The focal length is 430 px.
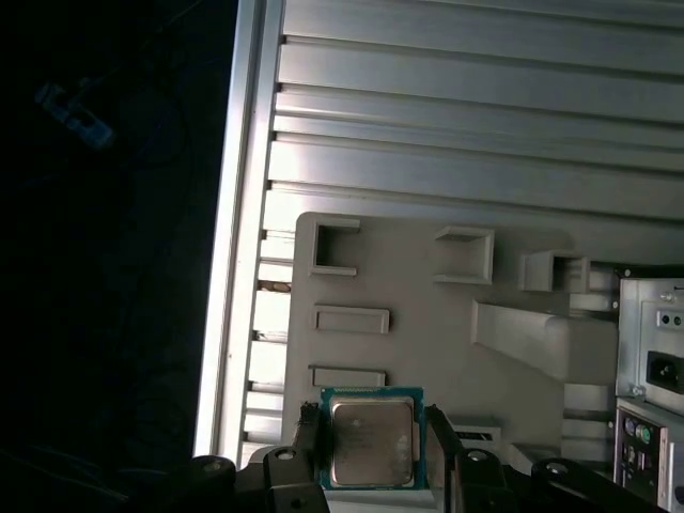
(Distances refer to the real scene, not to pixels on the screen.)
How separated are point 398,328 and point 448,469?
21.1 centimetres

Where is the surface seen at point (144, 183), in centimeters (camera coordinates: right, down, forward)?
(-54.3, -22.6, 117.2)

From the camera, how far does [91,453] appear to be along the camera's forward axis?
3.814ft

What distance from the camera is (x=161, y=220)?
116.9cm

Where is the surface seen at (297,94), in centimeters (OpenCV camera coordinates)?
(-3.4, -13.7, 34.1)

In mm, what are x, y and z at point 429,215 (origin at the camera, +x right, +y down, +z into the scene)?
(71, -39, 338)

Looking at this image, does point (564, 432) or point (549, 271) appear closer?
point (549, 271)

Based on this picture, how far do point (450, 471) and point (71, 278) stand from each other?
51.46 inches

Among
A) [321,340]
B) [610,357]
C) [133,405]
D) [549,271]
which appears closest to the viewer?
[610,357]

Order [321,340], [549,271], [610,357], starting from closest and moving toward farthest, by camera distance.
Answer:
[610,357], [549,271], [321,340]

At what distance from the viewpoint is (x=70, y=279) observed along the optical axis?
3.825 ft

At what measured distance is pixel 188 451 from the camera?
1149mm

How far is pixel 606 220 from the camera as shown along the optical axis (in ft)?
1.105

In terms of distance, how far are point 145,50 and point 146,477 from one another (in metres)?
1.192

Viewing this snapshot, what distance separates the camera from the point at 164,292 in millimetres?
1165

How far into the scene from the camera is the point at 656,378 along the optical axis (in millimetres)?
302

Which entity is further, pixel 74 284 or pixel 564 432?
pixel 74 284

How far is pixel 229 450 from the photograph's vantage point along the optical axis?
331 millimetres

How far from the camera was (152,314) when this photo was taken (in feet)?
3.816

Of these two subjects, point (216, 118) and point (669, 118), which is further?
point (216, 118)

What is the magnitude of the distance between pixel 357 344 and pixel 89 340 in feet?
3.631

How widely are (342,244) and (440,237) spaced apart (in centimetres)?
7.4

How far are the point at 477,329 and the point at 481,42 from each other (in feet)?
0.760
